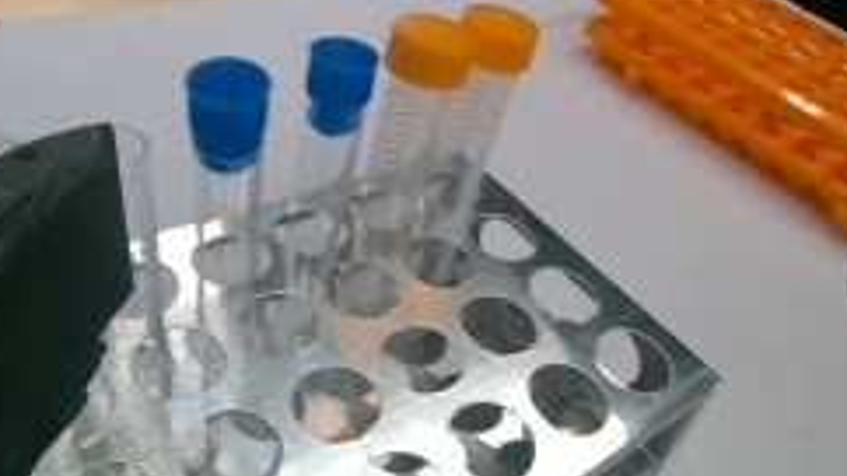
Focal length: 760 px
Q: Taking max over x of the image's centre point and the blue cap near (225, 82), which would be picked, the centre or the object?
A: the centre
Q: If this photo were flipped horizontally, which side would the orange rack near (782, 85) be on, right or left?
A: left
